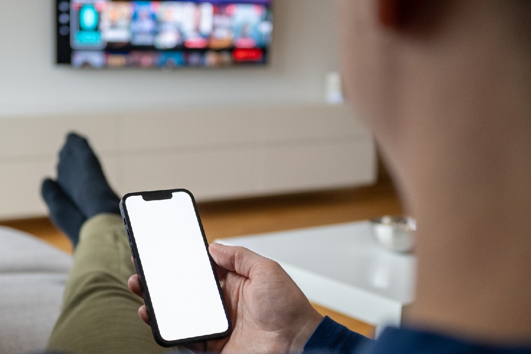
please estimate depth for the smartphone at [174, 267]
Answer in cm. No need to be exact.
I'd say 111 cm.

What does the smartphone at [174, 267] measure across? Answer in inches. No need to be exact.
3 in, roughly.

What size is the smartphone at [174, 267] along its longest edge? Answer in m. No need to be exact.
It comes to about 0.15 m.

